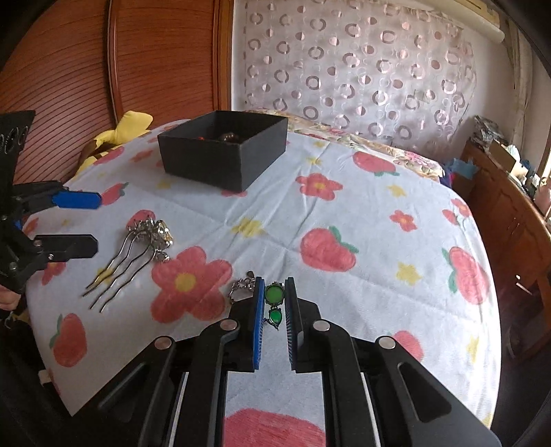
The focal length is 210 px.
- What's the camera depth reading for pixel (423, 234)? Tell me briefly.
- From the lens, pixel (423, 234) is about 7.6 inches away.
- For the log: distance between pixel (159, 350) and pixel (205, 176)? Tell me briefly.
- Pixel (205, 176) lies at a distance from pixel (159, 350) of about 7.9 inches.
- Need depth of pixel (218, 158) from the camera. Tell me briefly.
- Relative to the camera, pixel (218, 158) sits at a depth of 8.0 inches.
